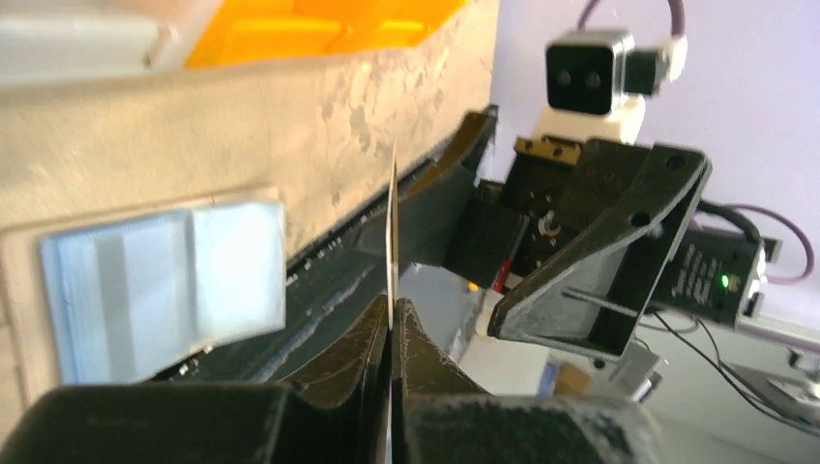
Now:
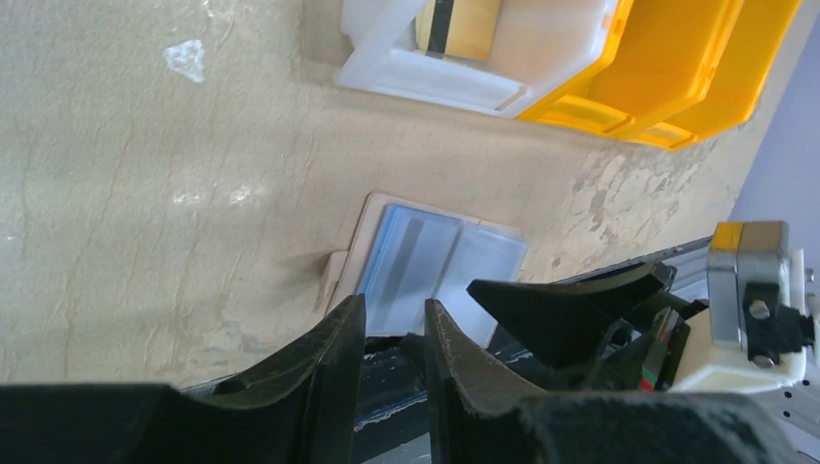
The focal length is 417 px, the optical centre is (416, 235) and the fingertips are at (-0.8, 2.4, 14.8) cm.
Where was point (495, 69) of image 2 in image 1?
[113, 6]
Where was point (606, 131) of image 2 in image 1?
[325, 49]
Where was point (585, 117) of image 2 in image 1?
[287, 40]
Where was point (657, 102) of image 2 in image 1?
[368, 2]
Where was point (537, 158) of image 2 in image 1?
[260, 97]
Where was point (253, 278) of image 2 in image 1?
out of view
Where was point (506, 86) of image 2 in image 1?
[136, 32]
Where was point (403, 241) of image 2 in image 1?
[100, 269]
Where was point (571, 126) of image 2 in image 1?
[273, 56]
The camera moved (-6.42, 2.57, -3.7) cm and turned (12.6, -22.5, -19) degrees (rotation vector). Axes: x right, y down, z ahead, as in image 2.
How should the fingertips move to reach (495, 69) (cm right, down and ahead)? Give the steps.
In image 1: (113, 6)
Lens distortion: small
Corrected for the turn = (113, 6) rotated by (-12.6, 22.5, 19) degrees = (383, 94)
Shift in x = 383 - 495 = -112 px
Pixels from centre = 383 - 416 = -33 px
Depth = (focal length × move right - pixels from centre × move ahead) / shift = (417 × (-6.42) - (-33) × (-3.7)) / (-112) = (-2677.14 - 122.1) / (-112) = -2799.24 / (-112) = 25.0 cm
Right of the camera ≈ 4.8 cm
Down from the camera ≈ -10.1 cm
Offset = (right, down, depth) - fingertips = (4.8, -10.1, 25.0) - (-0.8, 2.4, 14.8) = (5.6, -12.5, 10.2) cm
Would the fingertips close on that exact spot? no
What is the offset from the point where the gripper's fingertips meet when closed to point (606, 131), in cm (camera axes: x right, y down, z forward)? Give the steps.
In image 1: (325, 49)
Lens distortion: small
Corrected for the turn = (325, 49) rotated by (-12.6, 22.5, 19) degrees = (537, 156)
Shift in x = 537 - 606 = -69 px
Pixels from centre = 537 - 416 = 121 px
Depth = (focal length × move right - pixels from centre × move ahead) / shift = (417 × (-6.42) - 121 × (-3.7)) / (-69) = (-2677.14 - (-447.7)) / (-69) = -2229.44 / (-69) = 32.3 cm
Right of the camera ≈ 14.9 cm
Down from the camera ≈ -8.1 cm
Offset = (right, down, depth) - fingertips = (14.9, -8.1, 32.3) - (-0.8, 2.4, 14.8) = (15.7, -10.5, 17.5) cm
Would the fingertips close on that exact spot? no
